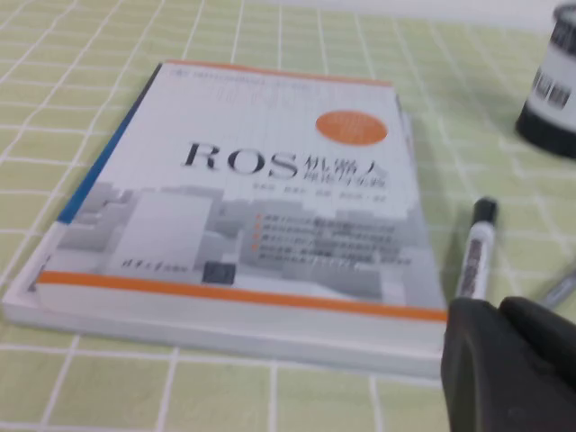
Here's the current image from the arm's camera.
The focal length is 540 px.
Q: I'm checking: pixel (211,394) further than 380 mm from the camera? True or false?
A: False.
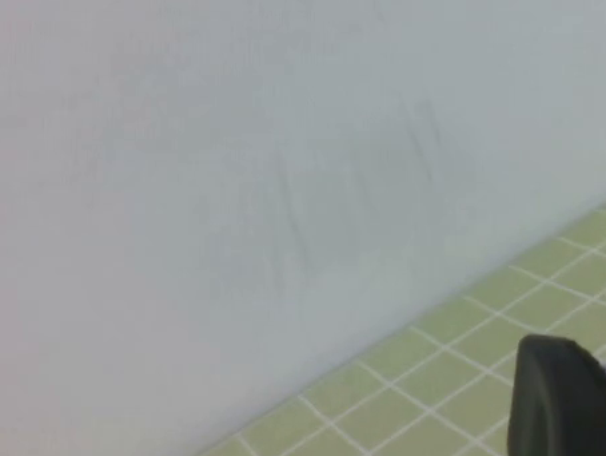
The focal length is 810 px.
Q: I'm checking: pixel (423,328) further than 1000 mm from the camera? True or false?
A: False.
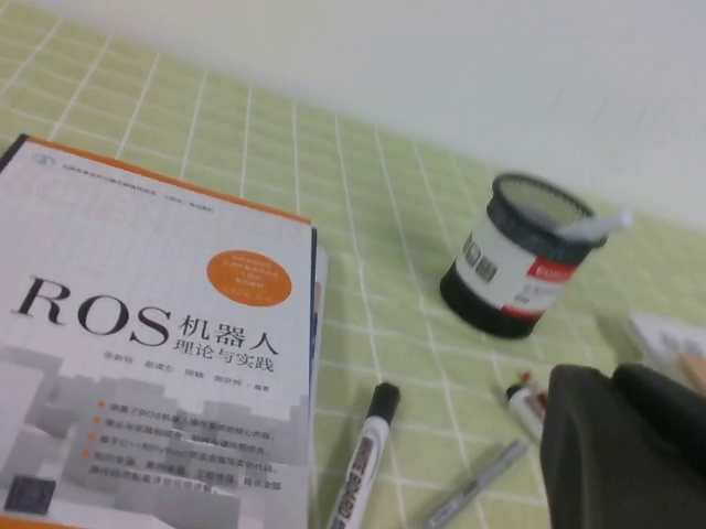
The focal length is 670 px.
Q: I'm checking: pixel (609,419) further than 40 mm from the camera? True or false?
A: True.
